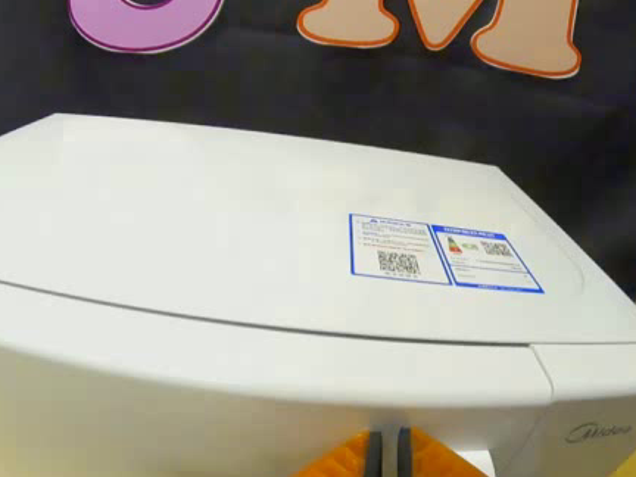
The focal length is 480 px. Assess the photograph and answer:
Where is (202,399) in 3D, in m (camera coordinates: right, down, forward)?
(-0.034, 0.052, 0.124)

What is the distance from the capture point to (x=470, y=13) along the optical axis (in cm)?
44.7

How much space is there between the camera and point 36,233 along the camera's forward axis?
0.170 metres

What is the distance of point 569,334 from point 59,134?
0.333m

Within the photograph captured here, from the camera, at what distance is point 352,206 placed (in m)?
0.234

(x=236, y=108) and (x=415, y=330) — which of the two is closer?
(x=415, y=330)

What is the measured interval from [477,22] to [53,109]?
22.95 inches

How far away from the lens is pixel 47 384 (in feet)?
0.414

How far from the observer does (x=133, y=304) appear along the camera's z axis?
0.470 feet

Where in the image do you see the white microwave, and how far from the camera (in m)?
(217,283), 0.159 m

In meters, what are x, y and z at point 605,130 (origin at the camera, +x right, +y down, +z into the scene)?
(0.353, -0.156, 0.490)

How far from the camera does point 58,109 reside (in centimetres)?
58.6

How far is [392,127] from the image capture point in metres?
0.536

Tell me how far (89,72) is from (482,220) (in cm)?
57.4

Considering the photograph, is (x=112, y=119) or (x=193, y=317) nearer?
(x=193, y=317)

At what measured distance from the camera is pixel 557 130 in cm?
50.3

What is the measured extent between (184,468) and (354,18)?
1.642 feet

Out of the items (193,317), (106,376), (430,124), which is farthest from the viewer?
(430,124)
